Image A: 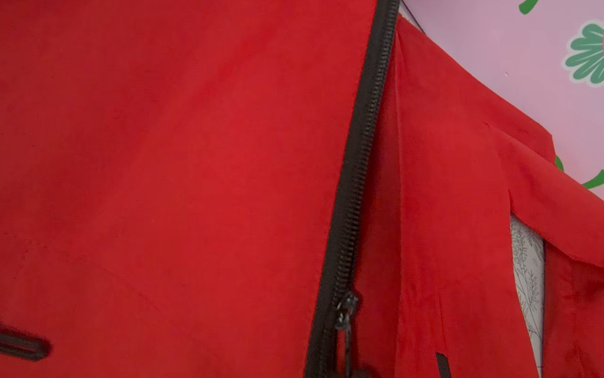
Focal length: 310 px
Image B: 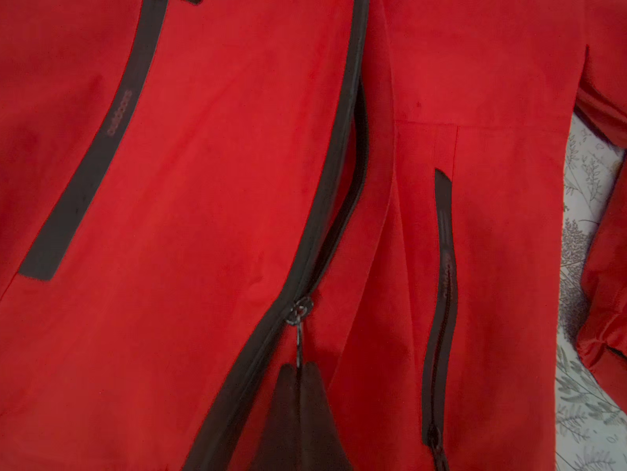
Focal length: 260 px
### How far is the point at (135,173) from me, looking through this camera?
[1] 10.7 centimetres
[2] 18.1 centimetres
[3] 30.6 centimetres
1

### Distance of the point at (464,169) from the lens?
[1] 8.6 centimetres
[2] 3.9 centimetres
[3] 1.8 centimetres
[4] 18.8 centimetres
4

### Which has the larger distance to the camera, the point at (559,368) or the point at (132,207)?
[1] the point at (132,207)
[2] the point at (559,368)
2

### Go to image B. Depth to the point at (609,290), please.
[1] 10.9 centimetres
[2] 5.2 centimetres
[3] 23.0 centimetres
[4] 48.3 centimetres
3

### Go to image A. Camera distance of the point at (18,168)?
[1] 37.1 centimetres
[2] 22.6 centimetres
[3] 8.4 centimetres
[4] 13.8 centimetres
4

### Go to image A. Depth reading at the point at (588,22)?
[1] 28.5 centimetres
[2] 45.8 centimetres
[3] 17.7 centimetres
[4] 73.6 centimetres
1

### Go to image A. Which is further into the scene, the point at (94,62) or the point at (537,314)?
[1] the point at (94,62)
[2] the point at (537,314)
2

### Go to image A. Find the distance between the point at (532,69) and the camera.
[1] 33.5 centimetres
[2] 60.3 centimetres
1

